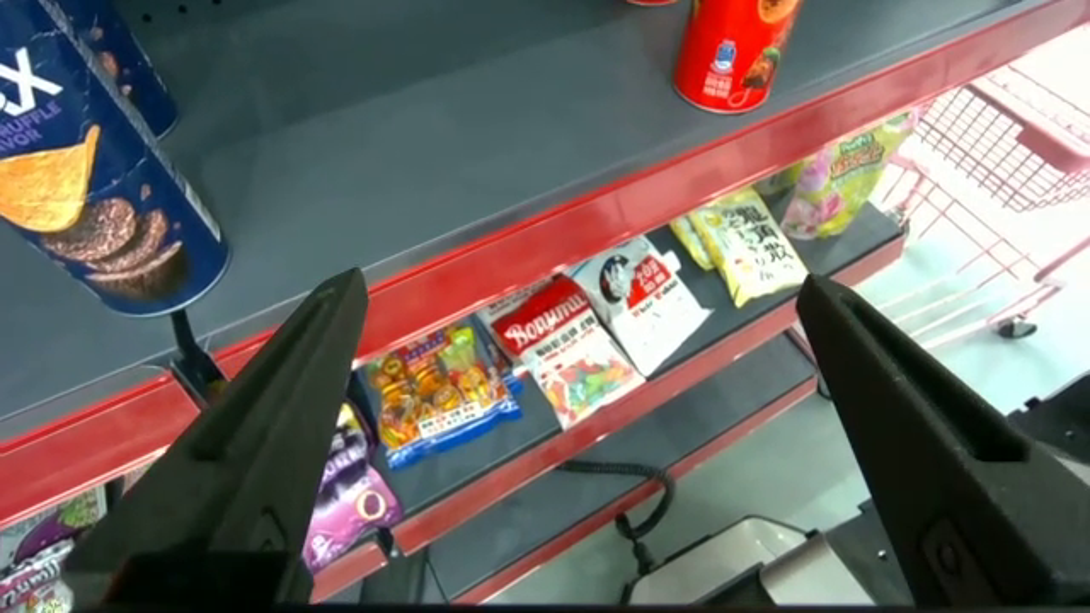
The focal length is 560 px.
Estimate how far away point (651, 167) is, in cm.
35.1
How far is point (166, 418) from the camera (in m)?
0.276
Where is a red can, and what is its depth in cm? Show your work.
Location: (740, 28)
Endpoints: (685, 36), (779, 62)
Size in the image = √((779 - 685)² + (62 - 36)²) = 98 px
Real size ≈ 6.1 cm
Depth = focal length × real size / size in the image = 560 × 6.1 / 98 = 34.9 cm
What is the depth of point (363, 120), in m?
0.368
